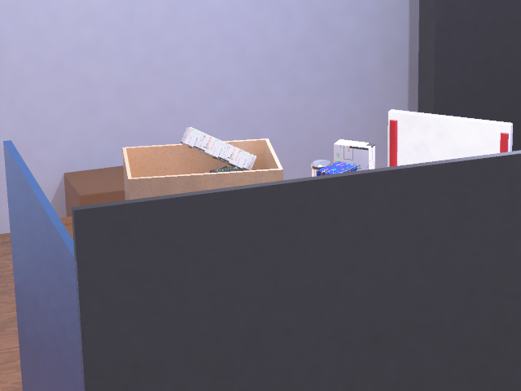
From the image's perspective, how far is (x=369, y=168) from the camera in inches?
157.81

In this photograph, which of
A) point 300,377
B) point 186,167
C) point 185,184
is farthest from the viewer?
point 186,167

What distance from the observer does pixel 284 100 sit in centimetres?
686.5

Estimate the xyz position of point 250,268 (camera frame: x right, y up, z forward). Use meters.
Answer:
(-0.021, -0.153, 3.326)

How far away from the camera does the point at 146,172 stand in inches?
161.62

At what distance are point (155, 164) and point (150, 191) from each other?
25.4 centimetres

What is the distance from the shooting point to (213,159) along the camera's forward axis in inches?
162.15

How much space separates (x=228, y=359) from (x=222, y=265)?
0.216 m

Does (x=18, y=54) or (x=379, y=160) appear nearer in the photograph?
(x=18, y=54)

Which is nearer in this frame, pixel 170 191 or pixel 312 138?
pixel 170 191

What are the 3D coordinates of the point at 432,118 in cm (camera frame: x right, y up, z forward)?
(56.2, 25.1, 516.3)

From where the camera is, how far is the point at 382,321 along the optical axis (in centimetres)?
346.9

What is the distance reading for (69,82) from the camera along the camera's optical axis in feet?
21.404

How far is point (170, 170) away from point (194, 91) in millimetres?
2631

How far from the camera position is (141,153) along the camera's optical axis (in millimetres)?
4087

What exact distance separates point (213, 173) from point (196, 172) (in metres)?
0.258

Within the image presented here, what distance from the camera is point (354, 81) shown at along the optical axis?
22.792 ft
